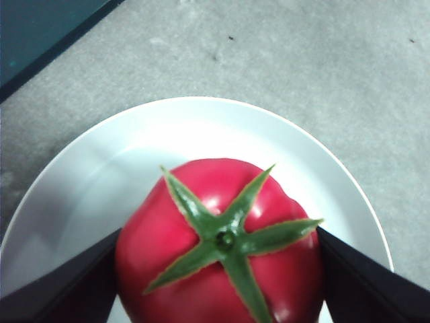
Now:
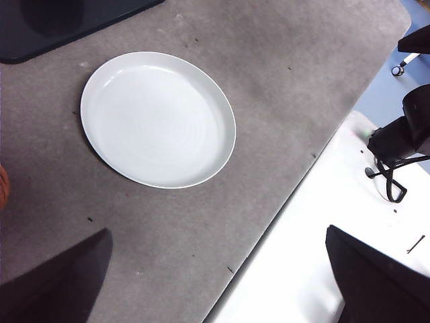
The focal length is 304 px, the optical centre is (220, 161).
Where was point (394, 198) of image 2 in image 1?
out of view
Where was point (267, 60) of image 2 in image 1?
[370, 36]
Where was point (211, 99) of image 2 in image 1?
[299, 168]
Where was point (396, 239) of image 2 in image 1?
out of view
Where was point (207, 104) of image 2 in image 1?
[295, 180]
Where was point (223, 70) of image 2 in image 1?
[299, 87]
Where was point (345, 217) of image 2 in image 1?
out of view
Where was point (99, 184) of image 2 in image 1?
out of view
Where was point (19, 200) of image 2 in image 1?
out of view
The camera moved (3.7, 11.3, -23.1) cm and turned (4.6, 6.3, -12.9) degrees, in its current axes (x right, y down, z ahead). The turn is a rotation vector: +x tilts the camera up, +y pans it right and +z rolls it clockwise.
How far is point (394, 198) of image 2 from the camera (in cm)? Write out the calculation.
In image 1: out of view, so can't triangulate
Depth ≈ 49.7 cm
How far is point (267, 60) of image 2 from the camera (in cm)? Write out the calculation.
In image 1: (370, 36)
Lens distortion: small
Without the rotation = (370, 36) rotated by (-4.6, -6.3, 12.9) degrees = (347, 99)
Disparity in x = 347 - 267 = 80 px
Pixels from centre = 347 - 220 = 127 px
Depth = (focal length · move right - pixels from centre · move ahead) / disparity = (304 · 3.7 - 127 · (-23.1)) / 80 = (1124.8 - (-2933.7)) / 80 = 4058.5 / 80 = 50.7 cm
